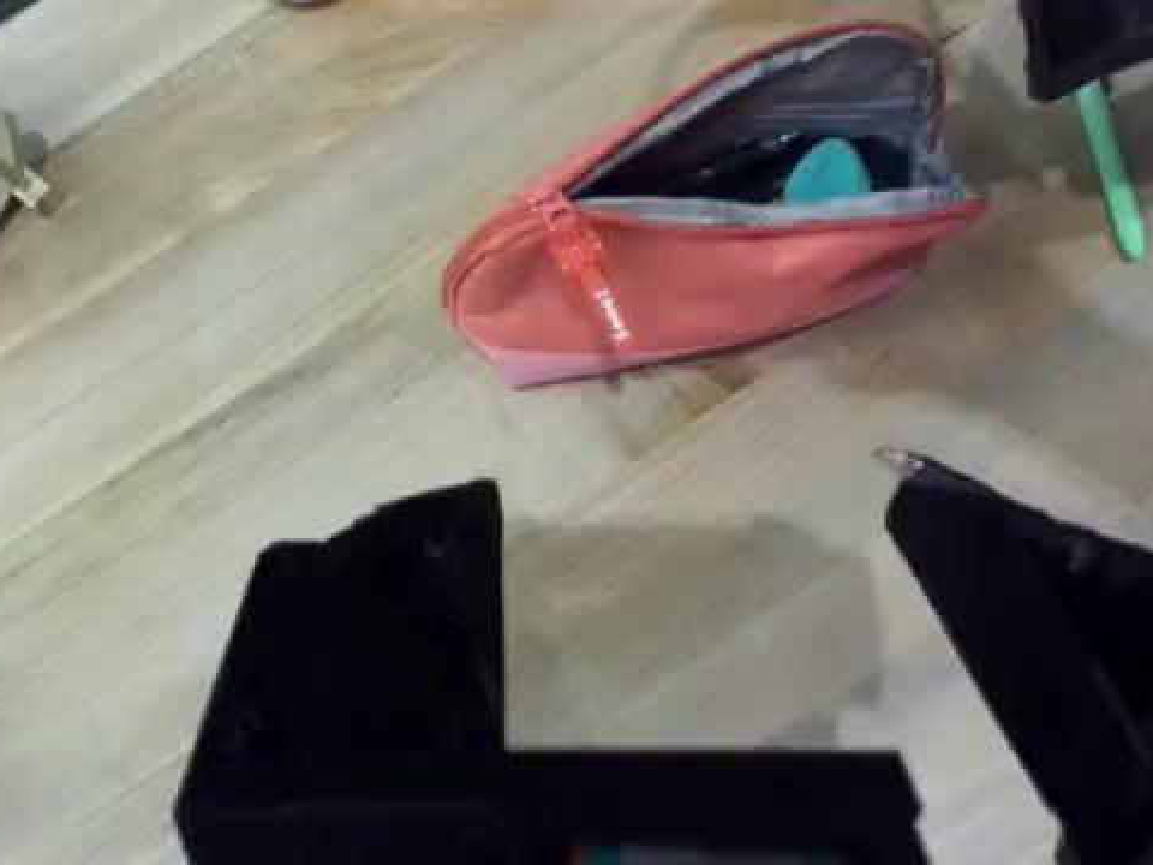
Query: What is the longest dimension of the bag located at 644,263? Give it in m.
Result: 0.23 m
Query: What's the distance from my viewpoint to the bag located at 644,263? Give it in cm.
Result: 36 cm
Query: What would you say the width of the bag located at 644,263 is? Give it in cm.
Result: 10 cm
